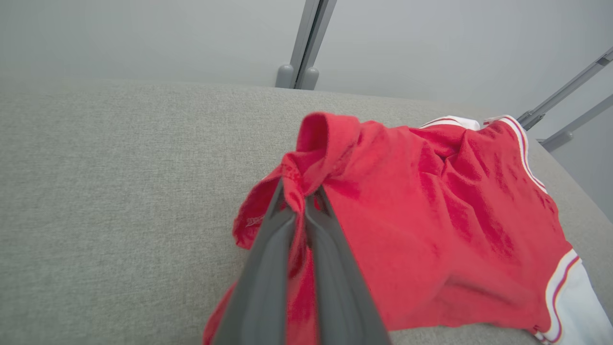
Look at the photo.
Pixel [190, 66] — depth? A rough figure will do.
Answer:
Approx. 54 cm
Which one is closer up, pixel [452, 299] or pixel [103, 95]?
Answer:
Pixel [452, 299]
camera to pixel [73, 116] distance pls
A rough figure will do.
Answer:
Approx. 22 cm
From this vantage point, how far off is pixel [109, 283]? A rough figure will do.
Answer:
Approx. 14 cm
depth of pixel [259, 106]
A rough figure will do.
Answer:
Approx. 29 cm
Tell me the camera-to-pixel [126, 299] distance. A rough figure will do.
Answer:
Approx. 14 cm
